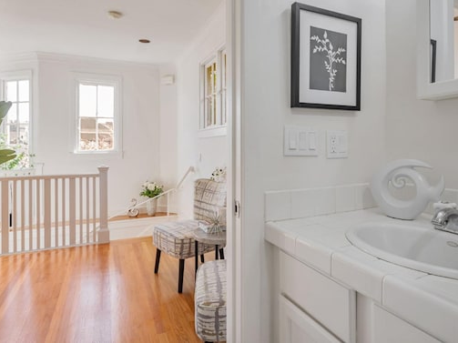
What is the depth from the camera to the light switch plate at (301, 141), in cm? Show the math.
Edge pixels: (283, 141), (318, 141)
Actual span across the line of sight ≈ 14.3 cm
Apparent span = 318 - 283 = 35 px
Focal length ≈ 290 px
Distance from the camera = focal length · actual span / apparent span = 290 · 14.3 / 35 = 118.5 cm
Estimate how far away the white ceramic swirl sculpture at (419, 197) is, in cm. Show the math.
Edge pixels: (370, 189), (444, 189)
Actual span across the line of sight ≈ 30.2 cm
Apparent span = 444 - 370 = 74 px
Distance from the camera = focal length · actual span / apparent span = 290 · 30.2 / 74 = 118.4 cm
